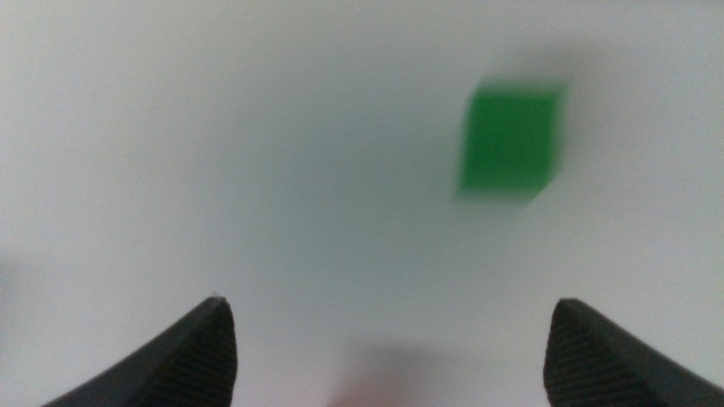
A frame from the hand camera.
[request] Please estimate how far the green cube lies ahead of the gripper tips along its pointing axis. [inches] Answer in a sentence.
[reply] To be level with the green cube, the gripper must still advance 7.1 inches.
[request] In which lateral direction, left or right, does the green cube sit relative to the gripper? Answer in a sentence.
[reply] To center on the green cube, the arm must translate right.
